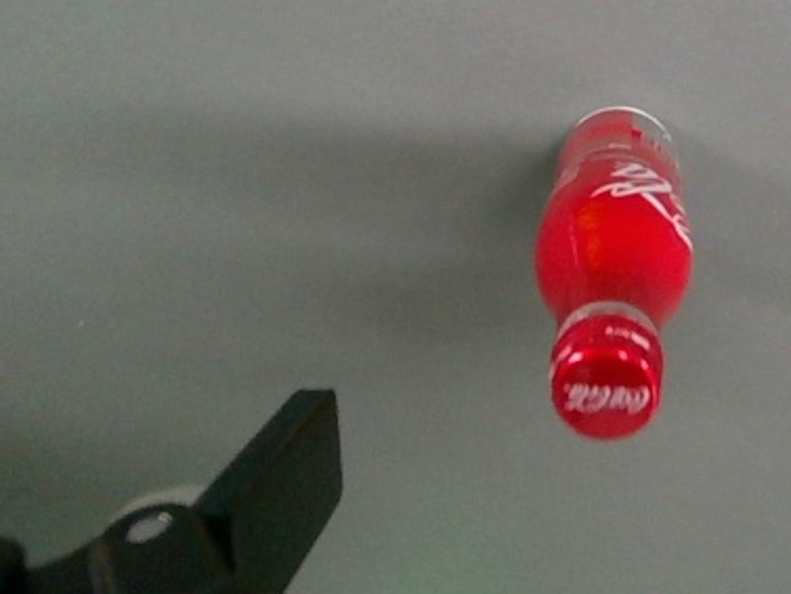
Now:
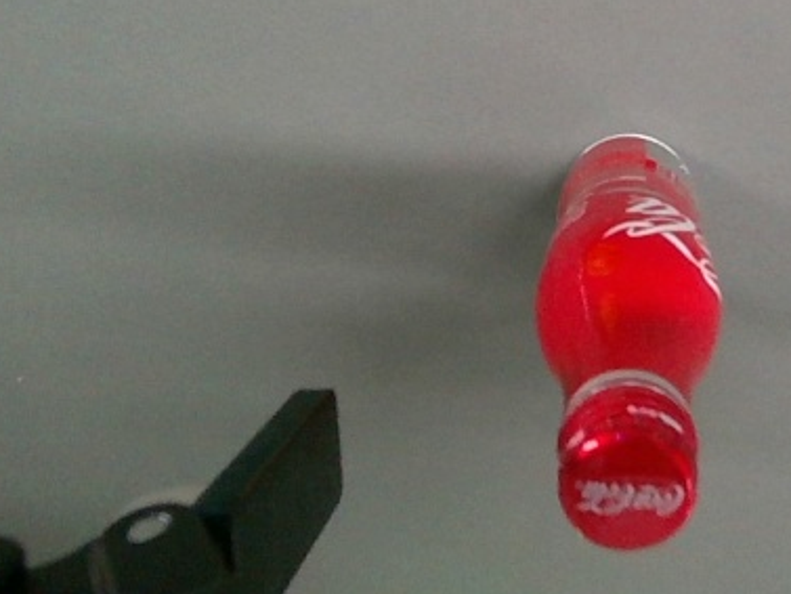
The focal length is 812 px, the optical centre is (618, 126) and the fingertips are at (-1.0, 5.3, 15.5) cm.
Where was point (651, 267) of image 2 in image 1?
[631, 221]
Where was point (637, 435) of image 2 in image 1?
[612, 350]
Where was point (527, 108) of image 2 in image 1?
[527, 83]
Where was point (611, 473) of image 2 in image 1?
[593, 379]
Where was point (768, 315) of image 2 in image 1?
[748, 272]
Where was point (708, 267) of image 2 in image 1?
[680, 222]
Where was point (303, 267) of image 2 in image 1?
[320, 229]
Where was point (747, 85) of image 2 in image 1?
[726, 63]
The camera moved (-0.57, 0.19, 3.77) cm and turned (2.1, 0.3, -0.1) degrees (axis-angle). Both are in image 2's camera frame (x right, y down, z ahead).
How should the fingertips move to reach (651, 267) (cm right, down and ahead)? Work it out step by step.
In image 1: (631, 221)
Lens distortion: small
Without the rotation = (631, 221) rotated by (-2.1, -0.3, 0.1) degrees = (627, 251)
Parallax in x = 627 - 651 = -24 px
Pixels from centre = 627 - 618 = 9 px
Depth = (focal length · move right - pixels from centre · move ahead) / parallax = (812 · (-0.57) - 9 · 3.77) / (-24) = (-462.84 - 33.93) / (-24) = -496.77 / (-24) = 20.7 cm
Right of the camera = (x - centre x) · depth / focal length = (651 - 618) · 20.7 / 812 = 0.8 cm
Down from the camera = (y - centre y) · depth / focal length = (267 - 126) · 20.7 / 812 = 3.6 cm
From the fingertips = (right, down, depth) - fingertips = (0.8, 3.6, 20.7) - (-1.0, 5.3, 15.5) = (1.8, -1.7, 5.2) cm
Between the fingers? no
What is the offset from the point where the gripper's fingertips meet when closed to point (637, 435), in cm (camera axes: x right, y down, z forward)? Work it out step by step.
In image 1: (612, 350)
Lens distortion: small
Without the rotation = (612, 350) rotated by (-2.1, -0.3, 0.1) degrees = (607, 382)
Parallax in y = 382 - 435 = -53 px
Pixels from centre = 382 - 126 = 256 px
Depth = (focal length · move down - pixels from centre · move ahead) / parallax = (812 · 0.19 - 256 · 3.77) / (-53) = (154.28 - 965.12) / (-53) = -810.84 / (-53) = 15.3 cm
Right of the camera = (x - centre x) · depth / focal length = (637 - 618) · 15.3 / 812 = 0.4 cm
Down from the camera = (y - centre y) · depth / focal length = (435 - 126) · 15.3 / 812 = 5.8 cm
From the fingertips = (right, down, depth) - fingertips = (0.4, 5.8, 15.3) - (-1.0, 5.3, 15.5) = (1.4, 0.5, -0.2) cm
Between the fingers? yes
